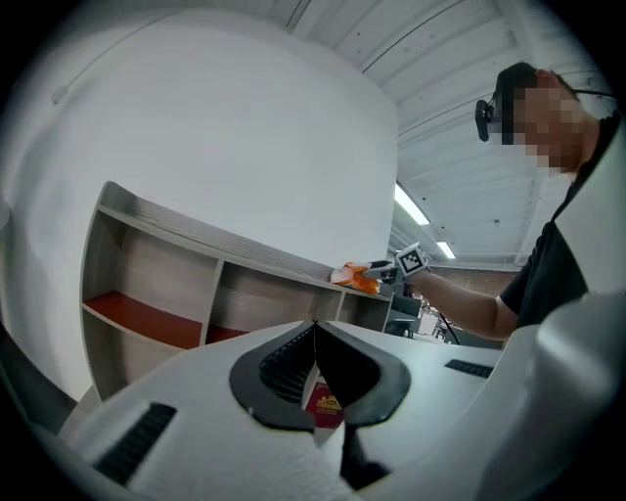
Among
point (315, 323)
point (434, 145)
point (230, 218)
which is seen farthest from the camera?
point (434, 145)

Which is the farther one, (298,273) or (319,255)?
(319,255)

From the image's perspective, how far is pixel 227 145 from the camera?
1.177 ft

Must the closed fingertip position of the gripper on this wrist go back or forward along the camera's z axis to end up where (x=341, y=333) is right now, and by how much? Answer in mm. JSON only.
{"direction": "back", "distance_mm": 22}

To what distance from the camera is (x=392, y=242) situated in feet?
13.01

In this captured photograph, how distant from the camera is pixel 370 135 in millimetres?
677

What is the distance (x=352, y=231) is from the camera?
1.919 feet

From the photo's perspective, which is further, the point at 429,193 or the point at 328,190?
the point at 429,193

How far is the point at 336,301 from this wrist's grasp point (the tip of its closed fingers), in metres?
0.31

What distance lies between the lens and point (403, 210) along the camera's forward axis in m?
2.63

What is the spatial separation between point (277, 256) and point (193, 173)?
0.34m

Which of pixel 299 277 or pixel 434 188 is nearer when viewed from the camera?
pixel 299 277

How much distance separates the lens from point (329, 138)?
53.7 centimetres

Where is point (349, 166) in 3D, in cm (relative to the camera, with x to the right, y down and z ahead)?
(15.9, -34.7, 58.5)

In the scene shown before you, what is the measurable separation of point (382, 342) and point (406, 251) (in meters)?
0.38

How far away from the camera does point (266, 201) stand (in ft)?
1.38

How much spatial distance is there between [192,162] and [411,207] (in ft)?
7.39

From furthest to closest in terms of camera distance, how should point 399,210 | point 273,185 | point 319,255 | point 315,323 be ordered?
1. point 399,210
2. point 319,255
3. point 273,185
4. point 315,323

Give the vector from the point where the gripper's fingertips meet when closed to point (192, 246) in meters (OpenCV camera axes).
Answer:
(-0.227, -0.054, 0.115)

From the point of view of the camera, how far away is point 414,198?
2176 mm

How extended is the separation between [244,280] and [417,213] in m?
2.31

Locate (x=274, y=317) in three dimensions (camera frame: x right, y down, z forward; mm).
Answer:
(-121, 223, 430)

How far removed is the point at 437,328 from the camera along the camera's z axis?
1740mm

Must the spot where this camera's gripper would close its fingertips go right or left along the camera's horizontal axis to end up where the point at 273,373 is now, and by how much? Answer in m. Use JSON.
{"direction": "left", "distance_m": 0.028}

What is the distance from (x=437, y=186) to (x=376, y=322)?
2.32 meters

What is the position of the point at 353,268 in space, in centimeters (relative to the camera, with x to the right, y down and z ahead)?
(12.9, 7.0, 45.8)

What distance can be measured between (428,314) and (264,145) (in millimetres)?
2788
